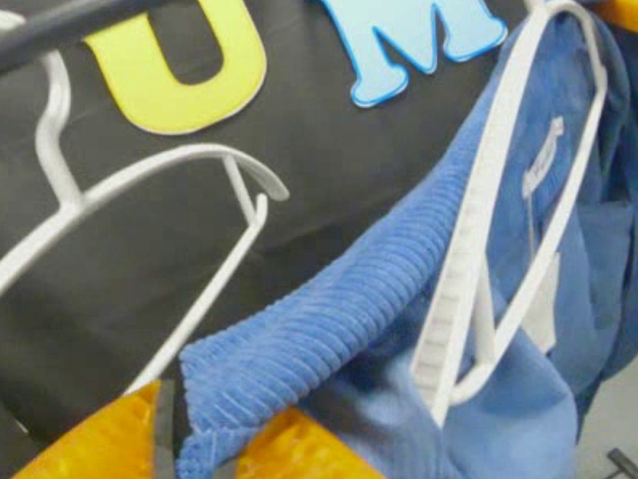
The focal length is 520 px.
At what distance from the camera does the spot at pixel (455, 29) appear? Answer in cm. 91 cm
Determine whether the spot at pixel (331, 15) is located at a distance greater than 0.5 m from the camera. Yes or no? yes
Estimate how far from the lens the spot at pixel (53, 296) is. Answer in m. 0.80 m
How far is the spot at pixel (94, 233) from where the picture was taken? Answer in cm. 80 cm
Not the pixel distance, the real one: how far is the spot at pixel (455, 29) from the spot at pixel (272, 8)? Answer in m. 0.37 m
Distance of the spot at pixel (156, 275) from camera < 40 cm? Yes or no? no
